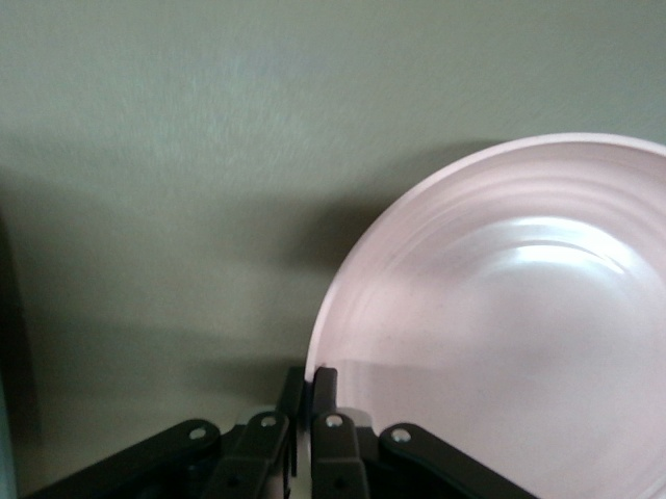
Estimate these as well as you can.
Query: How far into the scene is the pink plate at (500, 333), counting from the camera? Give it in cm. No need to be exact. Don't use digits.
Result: Seventeen centimetres.
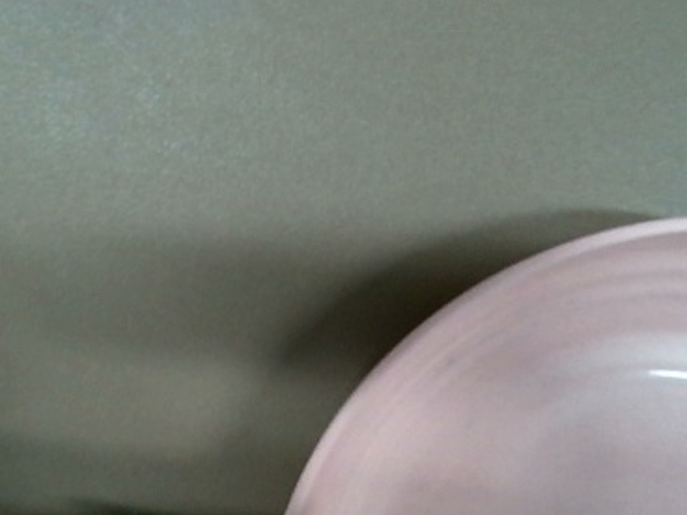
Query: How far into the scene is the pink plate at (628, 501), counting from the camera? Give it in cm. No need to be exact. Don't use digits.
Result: Nineteen centimetres.
